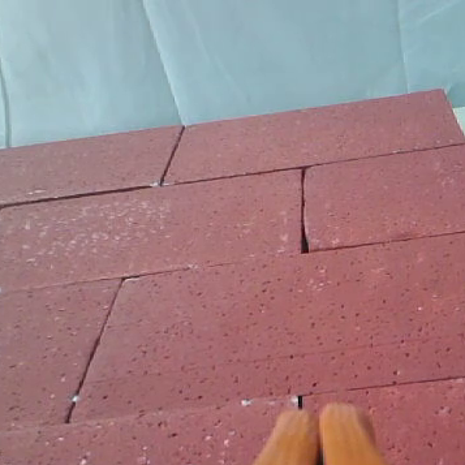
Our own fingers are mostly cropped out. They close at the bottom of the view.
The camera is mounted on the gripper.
### What distance lies between the brick seen at (x=409, y=123) and the tips of the gripper?
Around 17.5 inches.

